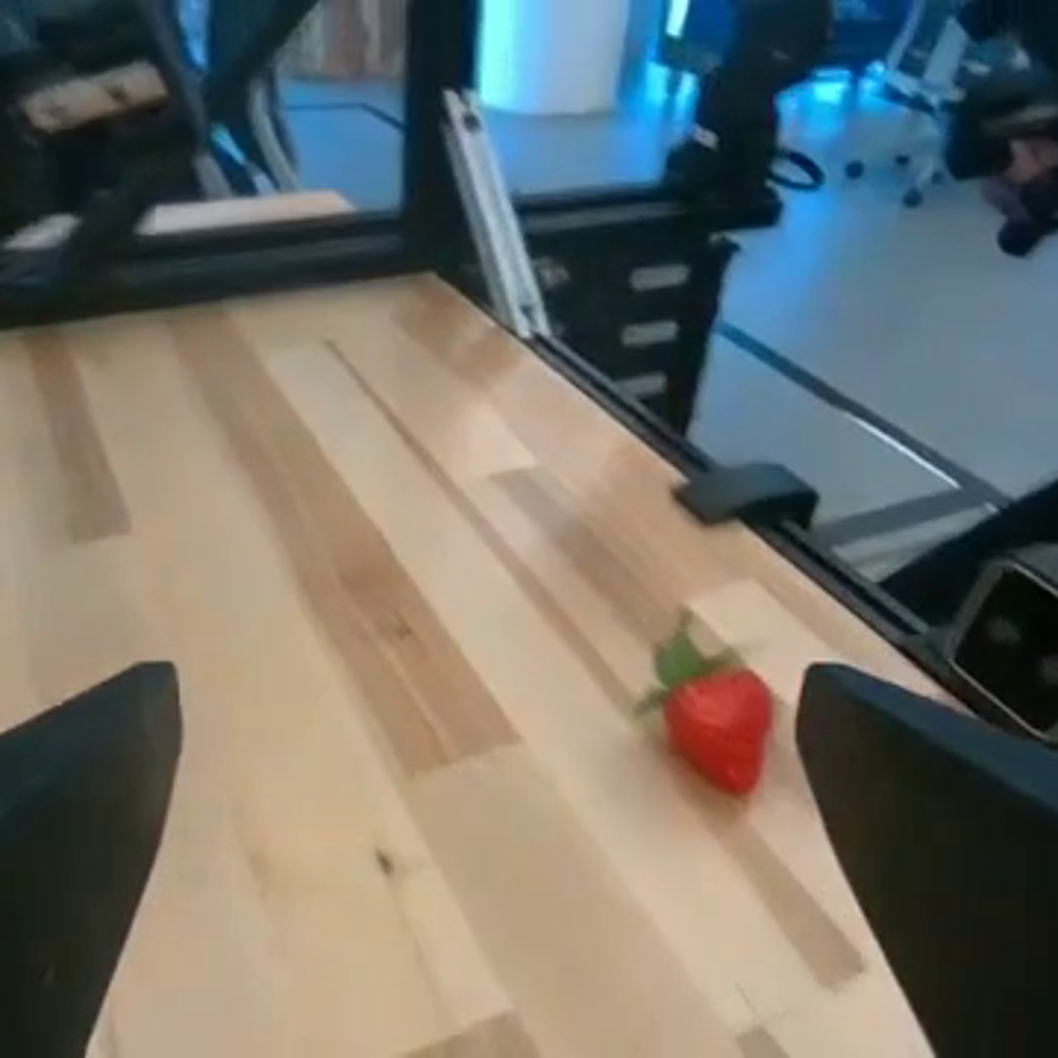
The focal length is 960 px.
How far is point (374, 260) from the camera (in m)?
0.592
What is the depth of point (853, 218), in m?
3.289
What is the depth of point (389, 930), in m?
0.241
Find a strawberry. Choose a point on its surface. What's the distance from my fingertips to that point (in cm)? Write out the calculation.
Where the fingertips would meet: at (509, 704), depth ≈ 11.0 cm
Strawberry: at (712, 695), depth ≈ 27.4 cm
Ahead = object depth − fingertip depth = 27.4 − 11.0 = 16.4 cm
Right of the fingertips ≈ 7.4 cm
Down from the fingertips ≈ 2.6 cm
Distance = √(ahead² + right² + down²) = √(16.4² + 7.4² + 2.6²) = 18.2 cm
